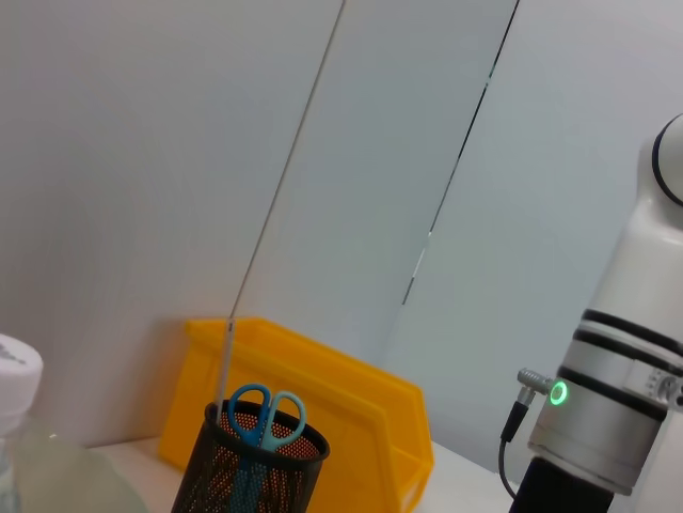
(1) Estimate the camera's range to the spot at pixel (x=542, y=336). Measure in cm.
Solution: 90.9
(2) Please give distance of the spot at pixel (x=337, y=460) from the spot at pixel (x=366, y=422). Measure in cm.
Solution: 3.8
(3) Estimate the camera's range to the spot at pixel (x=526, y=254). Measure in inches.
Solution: 36.2
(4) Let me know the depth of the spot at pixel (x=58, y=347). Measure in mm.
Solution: 469
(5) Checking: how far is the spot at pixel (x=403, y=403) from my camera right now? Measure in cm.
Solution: 60.2
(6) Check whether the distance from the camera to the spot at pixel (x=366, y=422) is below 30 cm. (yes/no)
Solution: No
